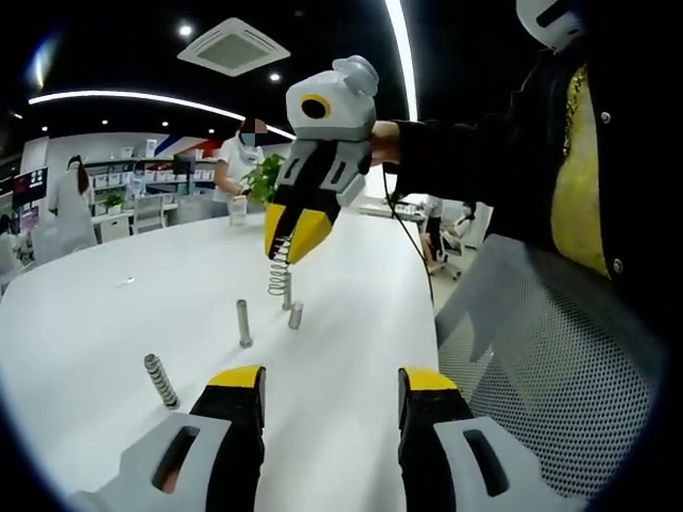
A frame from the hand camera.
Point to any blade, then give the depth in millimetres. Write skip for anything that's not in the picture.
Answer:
skip
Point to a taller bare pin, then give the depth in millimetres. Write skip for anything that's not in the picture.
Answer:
(244, 323), 231 millimeters
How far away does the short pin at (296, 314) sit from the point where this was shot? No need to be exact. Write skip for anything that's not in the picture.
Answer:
Around 307 millimeters.
